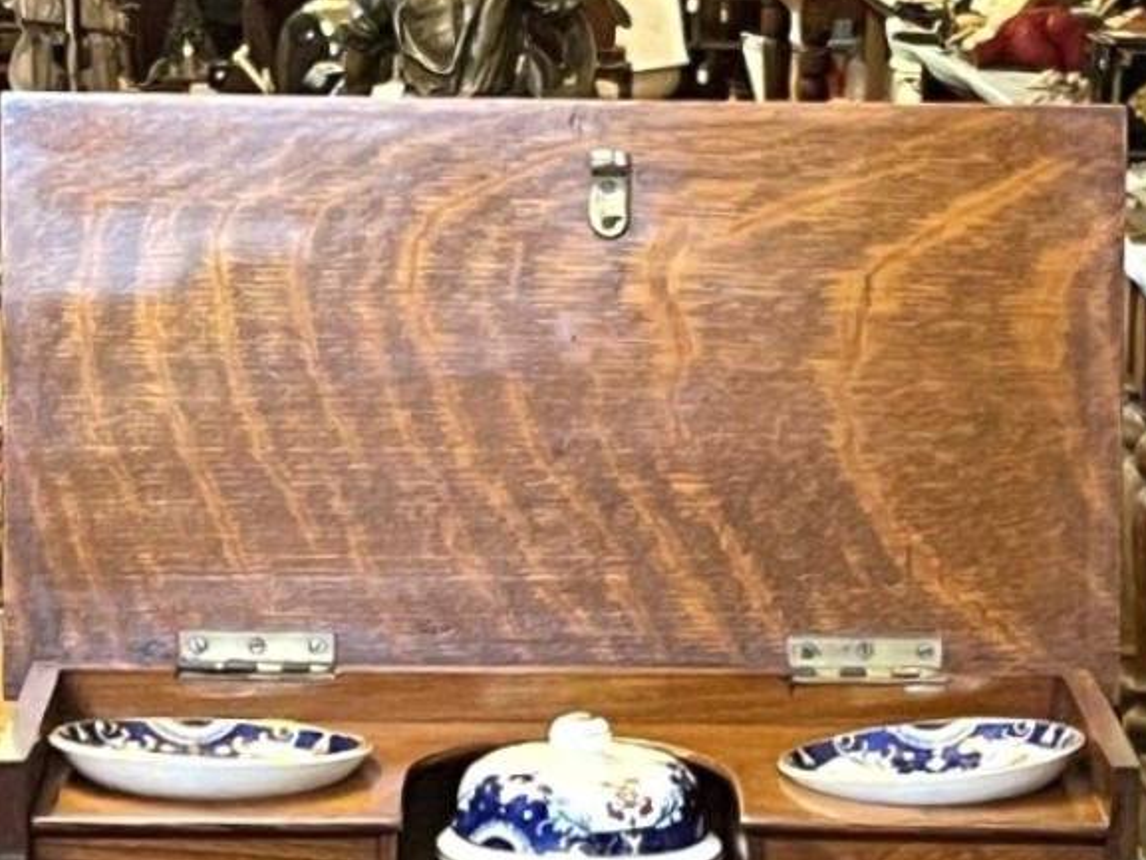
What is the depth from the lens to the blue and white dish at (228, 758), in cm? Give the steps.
Opposite edges: (51, 746), (371, 750)
Physical span across the line of sight: about 14.5 cm
Span in the image = sqrt((371 - 51)^2 + (750 - 746)^2) = 320 px
Focal length: about 3890 px
Depth = focal length * physical span / span in the image = 3890 * 14.5 / 320 = 176.3 cm
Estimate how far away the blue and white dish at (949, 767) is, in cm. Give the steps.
Opposite edges: (778, 761), (1074, 761)
Physical span across the line of sight: about 13.6 cm
Span in the image = 1074 - 778 = 296 px
Depth = focal length * physical span / span in the image = 3890 * 13.6 / 296 = 178.7 cm
